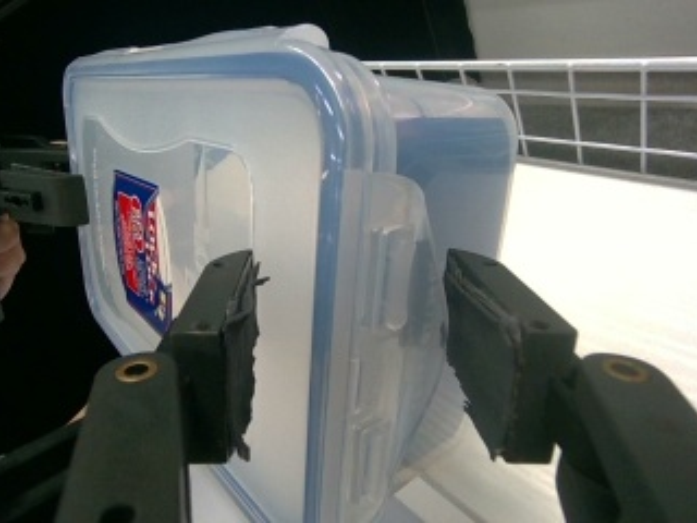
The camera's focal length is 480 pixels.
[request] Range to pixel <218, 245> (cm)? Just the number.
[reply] 13.1
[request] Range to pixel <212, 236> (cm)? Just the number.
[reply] 13.5
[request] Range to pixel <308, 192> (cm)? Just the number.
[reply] 8.9
